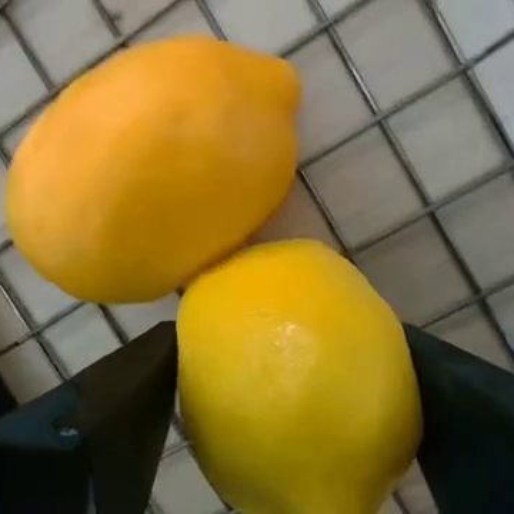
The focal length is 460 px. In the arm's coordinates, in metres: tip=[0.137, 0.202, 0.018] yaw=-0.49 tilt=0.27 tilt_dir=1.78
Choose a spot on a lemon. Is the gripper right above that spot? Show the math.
Lemon: at (296, 379)
Going straight down, the gripper lands at: (289, 342)
Offset right in the image ≈ 0.003 m
Offset up in the image ≈ 0.004 m
Image right, in the arm's axes = (cos(yaw), sin(yaw)) = (cos(-0.49), sin(-0.49)) = (0.882, -0.471)
Image up, in the arm's axes = (-sin(yaw), cos(yaw)) = (0.471, 0.882)
Move = offset right * image right + offset up * image up = 0.003 * (0.882, -0.471) + 0.004 * (0.471, 0.882) = (0.005, 0.002) m
Goal = tip + move = (0.137, 0.202) + (0.005, 0.002) = (0.142, 0.204) m
Distance to move = sqrt(0.005^2 + 0.002^2) = 0.005 m
Lined up (within 0.02 m)? 0.005 < 0.02, so yes
